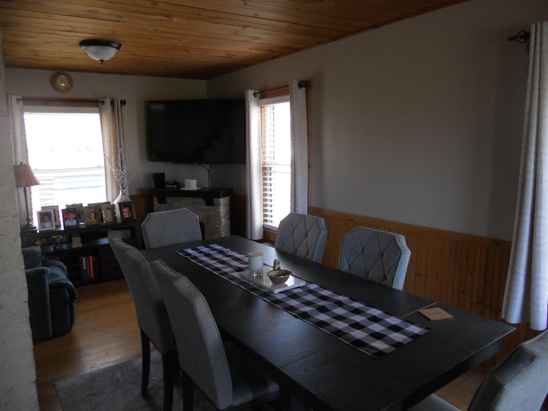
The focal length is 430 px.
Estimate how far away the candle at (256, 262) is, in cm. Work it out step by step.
Edge pixels: (254, 251), (257, 275)
Real size ≈ 13.2 cm
Size in the image = √((257 - 254)² + (275 - 251)²) = 24 px
Depth = focal length · real size / size in the image = 430 · 13.2 / 24 = 236.5 cm
